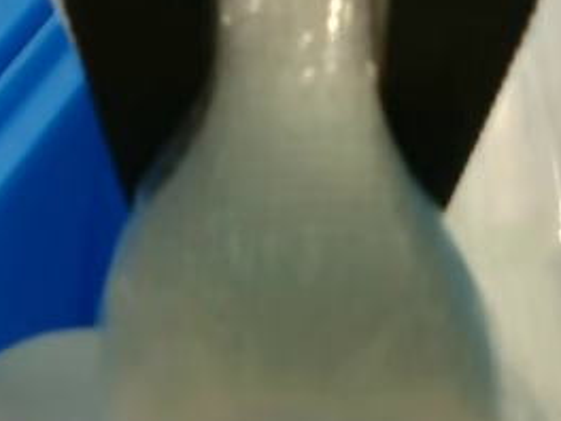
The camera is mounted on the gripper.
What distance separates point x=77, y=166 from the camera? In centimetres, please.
26 cm

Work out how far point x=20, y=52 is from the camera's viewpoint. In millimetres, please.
241 mm

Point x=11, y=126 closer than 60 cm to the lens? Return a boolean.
True

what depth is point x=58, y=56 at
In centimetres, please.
24 cm

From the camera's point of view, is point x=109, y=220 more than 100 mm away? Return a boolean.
True

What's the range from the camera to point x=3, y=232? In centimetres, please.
23 cm

